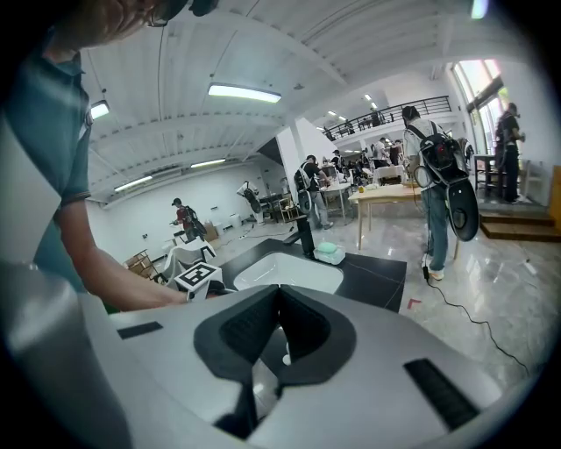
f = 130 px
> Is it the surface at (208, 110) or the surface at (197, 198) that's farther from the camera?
The surface at (197, 198)
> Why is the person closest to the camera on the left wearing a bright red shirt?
The shirt is actually teal blue, not red.
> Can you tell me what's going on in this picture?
A fisheye view past a gripper's dark jaws shows a white basin in a black counter, with a person close by on the left and several others, some wearing backpack-like gear, around tables in a large bright room.
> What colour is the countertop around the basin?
Black
